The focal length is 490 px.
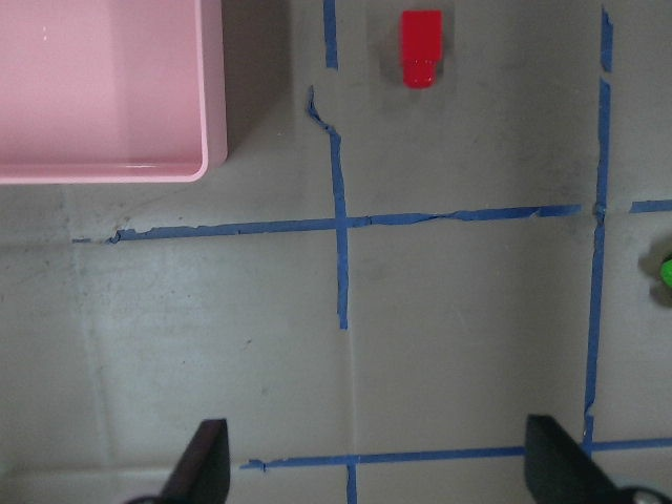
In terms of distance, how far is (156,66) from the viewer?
41.9cm

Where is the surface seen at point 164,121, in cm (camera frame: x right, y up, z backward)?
(-15.7, 11.3, -42.8)

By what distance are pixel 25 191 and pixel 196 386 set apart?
241 mm

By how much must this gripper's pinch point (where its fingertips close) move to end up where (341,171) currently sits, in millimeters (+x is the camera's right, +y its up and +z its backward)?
(-11, 130, -279)

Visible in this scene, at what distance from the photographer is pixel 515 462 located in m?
0.493

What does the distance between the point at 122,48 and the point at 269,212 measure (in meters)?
0.187

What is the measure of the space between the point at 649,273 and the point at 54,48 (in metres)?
0.575

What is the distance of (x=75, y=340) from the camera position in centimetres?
46.8

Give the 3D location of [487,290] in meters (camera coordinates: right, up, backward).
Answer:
(0.137, -0.039, -0.459)

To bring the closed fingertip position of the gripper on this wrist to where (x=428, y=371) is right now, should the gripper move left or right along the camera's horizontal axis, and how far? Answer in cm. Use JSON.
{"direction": "right", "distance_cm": 7.4}

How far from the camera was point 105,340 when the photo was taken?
18.42 inches

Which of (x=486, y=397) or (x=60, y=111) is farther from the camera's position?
(x=486, y=397)

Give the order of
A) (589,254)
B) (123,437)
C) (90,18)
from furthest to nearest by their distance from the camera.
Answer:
(123,437)
(589,254)
(90,18)

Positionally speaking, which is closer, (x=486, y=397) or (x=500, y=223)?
(x=500, y=223)

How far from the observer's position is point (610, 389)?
47.8 cm

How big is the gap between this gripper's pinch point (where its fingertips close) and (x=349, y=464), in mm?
369

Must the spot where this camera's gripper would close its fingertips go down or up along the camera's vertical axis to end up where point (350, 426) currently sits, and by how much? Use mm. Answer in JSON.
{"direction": "down", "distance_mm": 118}

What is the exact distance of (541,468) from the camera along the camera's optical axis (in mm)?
134

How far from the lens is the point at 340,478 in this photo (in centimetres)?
49.6

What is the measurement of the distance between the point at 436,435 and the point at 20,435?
1.375 ft

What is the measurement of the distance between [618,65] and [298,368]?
39.9cm

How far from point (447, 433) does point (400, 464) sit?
0.191 feet

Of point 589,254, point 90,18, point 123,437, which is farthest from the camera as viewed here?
point 123,437

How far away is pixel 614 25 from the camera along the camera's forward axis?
1.361 ft

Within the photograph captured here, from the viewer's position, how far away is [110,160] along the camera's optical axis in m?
0.435

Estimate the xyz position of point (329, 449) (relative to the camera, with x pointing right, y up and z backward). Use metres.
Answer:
(-0.013, -0.203, -0.490)
